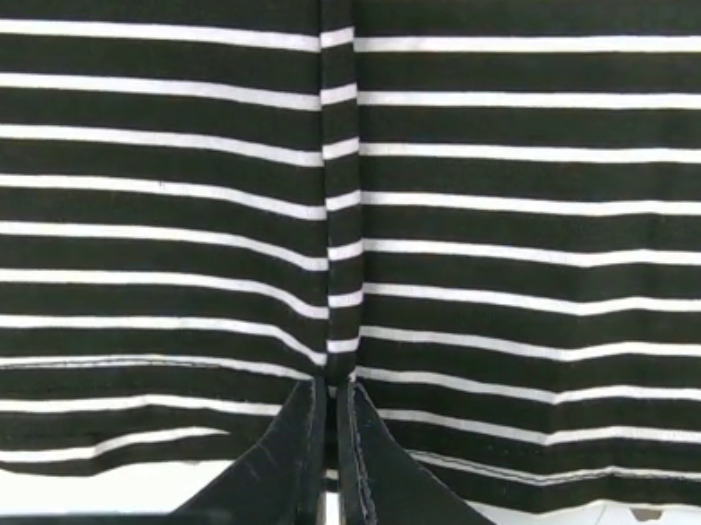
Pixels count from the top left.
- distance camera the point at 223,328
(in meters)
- 0.160 m
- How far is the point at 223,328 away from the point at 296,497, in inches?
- 3.2 in
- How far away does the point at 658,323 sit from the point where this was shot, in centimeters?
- 14.9 cm
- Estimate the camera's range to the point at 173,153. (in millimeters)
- 149 mm
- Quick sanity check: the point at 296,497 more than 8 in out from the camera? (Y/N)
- N
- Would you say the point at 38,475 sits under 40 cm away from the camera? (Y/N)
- Y
